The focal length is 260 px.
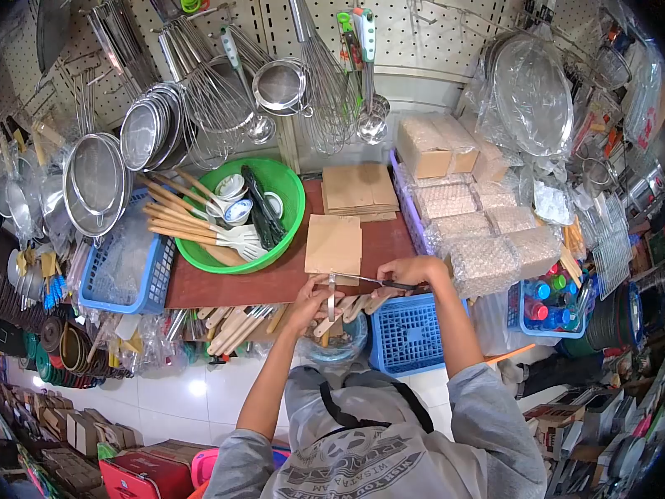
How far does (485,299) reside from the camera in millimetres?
982

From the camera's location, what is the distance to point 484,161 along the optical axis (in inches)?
19.74

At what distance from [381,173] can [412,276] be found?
1.441 feet

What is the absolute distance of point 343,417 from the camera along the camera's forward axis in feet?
1.271

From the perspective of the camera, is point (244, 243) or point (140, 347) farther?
point (140, 347)

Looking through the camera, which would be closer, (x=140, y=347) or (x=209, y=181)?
(x=209, y=181)

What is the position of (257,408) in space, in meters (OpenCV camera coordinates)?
(-0.125, 0.272, 0.363)

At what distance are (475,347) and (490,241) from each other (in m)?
0.213

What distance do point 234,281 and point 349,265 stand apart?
1.014ft

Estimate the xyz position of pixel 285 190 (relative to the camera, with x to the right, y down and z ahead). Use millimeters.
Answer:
(-124, -157, 666)

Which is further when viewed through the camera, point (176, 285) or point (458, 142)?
point (176, 285)

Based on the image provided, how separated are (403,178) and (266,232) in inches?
14.67

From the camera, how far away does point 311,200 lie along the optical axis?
774 millimetres

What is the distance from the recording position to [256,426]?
33.6cm

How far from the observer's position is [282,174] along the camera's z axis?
647mm

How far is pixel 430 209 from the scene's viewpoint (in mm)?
533

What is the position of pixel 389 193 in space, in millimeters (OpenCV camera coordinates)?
(167, -164, 730)

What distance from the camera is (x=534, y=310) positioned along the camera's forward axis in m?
0.629

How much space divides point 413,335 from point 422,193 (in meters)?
0.723

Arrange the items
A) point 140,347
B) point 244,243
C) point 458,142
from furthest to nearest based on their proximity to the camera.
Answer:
point 140,347
point 244,243
point 458,142

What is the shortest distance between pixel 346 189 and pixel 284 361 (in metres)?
0.492

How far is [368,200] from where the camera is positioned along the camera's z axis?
0.709 metres

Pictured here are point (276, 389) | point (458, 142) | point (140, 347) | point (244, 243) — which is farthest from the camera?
point (140, 347)
